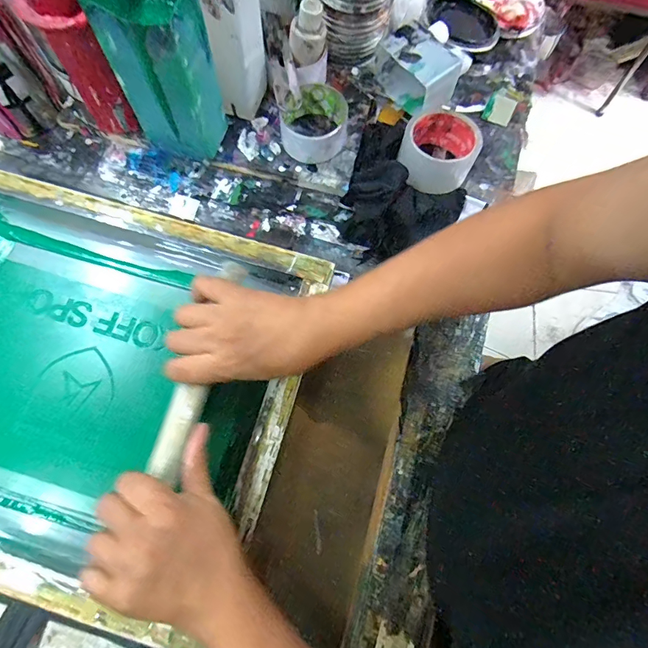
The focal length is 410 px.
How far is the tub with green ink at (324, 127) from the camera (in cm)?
51.5
